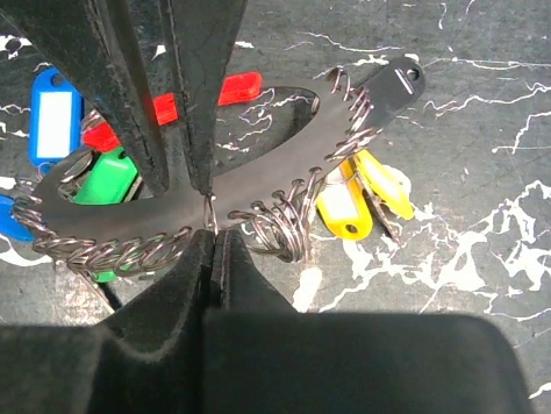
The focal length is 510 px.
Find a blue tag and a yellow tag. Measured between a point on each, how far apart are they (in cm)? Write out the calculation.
Blue tag: at (55, 100), depth ~ 22.5 cm
Yellow tag: at (342, 207), depth ~ 21.8 cm
Difference across the image ~ 13.5 cm
Depth difference = 22.5 - 21.8 = 0.7 cm
Distance = sqrt(difference across the image**2 + depth difference**2) = sqrt(13.5**2 + 0.7**2) = 13.5 cm
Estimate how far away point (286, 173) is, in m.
0.171
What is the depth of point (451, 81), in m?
0.242
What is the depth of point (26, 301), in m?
0.220
